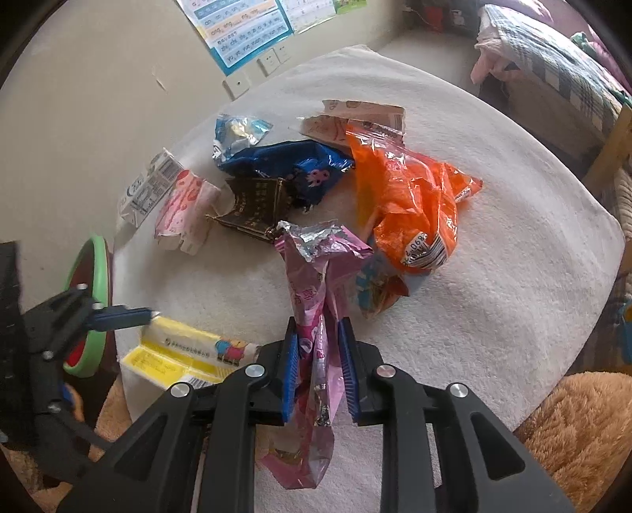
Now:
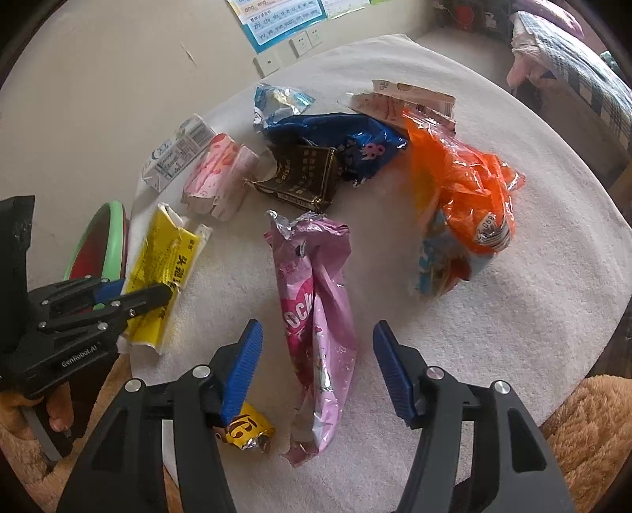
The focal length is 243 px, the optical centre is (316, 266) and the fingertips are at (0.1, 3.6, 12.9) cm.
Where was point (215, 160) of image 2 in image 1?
[180, 197]
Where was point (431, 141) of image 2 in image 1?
[374, 159]
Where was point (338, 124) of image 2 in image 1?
[287, 153]
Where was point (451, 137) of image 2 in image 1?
[400, 150]
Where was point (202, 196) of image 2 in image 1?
[170, 233]
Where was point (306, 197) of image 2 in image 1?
[260, 229]
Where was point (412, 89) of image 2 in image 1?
[361, 105]
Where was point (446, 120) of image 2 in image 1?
[393, 134]
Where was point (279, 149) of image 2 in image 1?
[235, 183]
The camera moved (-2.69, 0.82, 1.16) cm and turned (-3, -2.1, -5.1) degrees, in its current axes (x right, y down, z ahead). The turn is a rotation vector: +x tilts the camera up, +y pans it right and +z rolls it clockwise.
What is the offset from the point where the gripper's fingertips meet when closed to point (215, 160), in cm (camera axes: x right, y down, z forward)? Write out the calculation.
Same point in image 1: (180, 197)
Lens distortion: too large to triangulate
Depth by eye ≈ 20.8 cm
Right of the camera ≈ -10.0 cm
Down from the camera ≈ -10.4 cm
From the fingertips = (right, down, depth) - fingertips = (-10.0, -10.4, 20.8) - (0.1, 3.6, 12.9) = (-10.1, -14.0, 7.9) cm
Between the fingers? no
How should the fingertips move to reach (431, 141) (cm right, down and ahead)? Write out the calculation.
Same point in image 1: (374, 159)
Lens distortion: too large to triangulate
Depth by eye ≈ 13.4 cm
Right of the camera ≈ 7.8 cm
Down from the camera ≈ -8.4 cm
From the fingertips = (right, down, depth) - fingertips = (7.8, -8.4, 13.4) - (0.1, 3.6, 12.9) = (7.7, -12.0, 0.5) cm
Between the fingers? no
